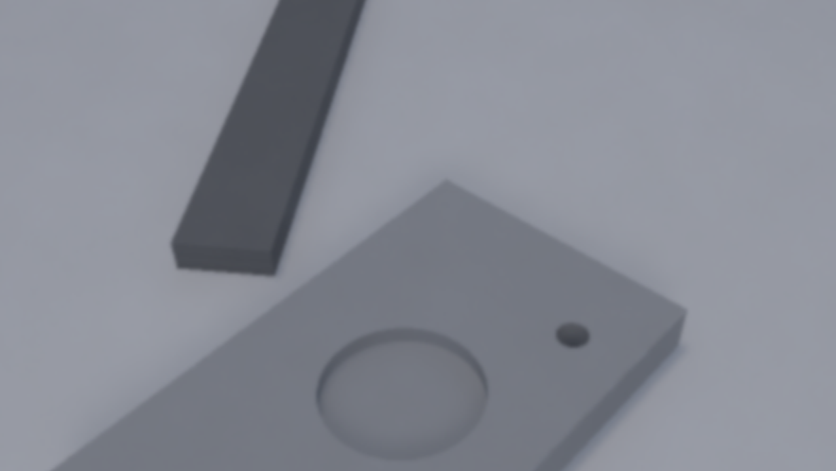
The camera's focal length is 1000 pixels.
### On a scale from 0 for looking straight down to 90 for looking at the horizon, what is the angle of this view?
roughly 48 deg

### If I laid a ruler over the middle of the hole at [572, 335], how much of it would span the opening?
roughly 1 cm

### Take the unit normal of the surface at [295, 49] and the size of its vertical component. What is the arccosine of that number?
roughly 0 deg

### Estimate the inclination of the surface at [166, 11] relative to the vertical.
roughly 90 deg

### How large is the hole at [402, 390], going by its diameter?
roughly 4 cm

